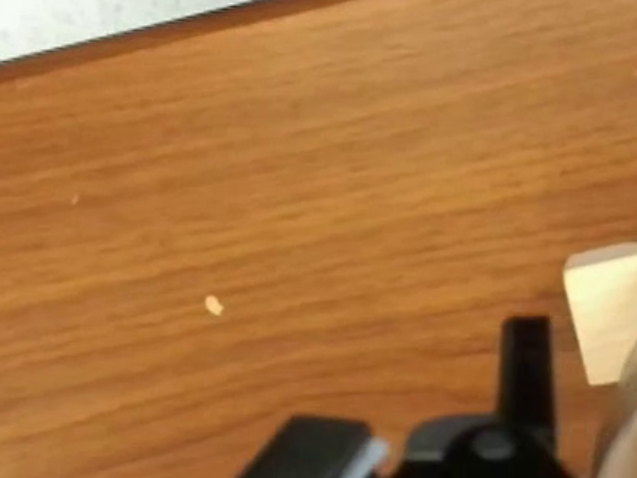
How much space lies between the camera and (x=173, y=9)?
1.11 meters

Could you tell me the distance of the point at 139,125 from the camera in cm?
32.0

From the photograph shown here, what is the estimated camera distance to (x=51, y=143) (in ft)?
1.08

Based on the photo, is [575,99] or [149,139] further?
[149,139]

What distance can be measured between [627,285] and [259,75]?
0.384ft

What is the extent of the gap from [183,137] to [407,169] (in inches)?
2.47

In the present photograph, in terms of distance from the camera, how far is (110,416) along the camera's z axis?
0.33 m

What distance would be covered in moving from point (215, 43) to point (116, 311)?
0.265 ft

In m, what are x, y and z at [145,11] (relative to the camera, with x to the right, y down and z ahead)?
(-0.161, -0.220, 1.124)

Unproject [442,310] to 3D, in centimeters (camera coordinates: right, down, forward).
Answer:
(3.4, 2.0, 30.0)

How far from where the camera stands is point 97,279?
329mm

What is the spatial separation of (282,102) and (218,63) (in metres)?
0.02

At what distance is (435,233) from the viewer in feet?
0.98

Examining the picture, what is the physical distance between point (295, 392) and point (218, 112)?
8.0 cm

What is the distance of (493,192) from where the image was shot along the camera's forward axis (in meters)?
0.29

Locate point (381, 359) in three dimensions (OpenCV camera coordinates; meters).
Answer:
(0.018, 0.034, 0.307)

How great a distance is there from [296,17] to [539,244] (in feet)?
0.29

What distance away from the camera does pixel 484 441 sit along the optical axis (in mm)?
121

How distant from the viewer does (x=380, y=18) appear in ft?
0.97

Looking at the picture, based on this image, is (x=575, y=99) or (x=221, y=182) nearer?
(x=575, y=99)
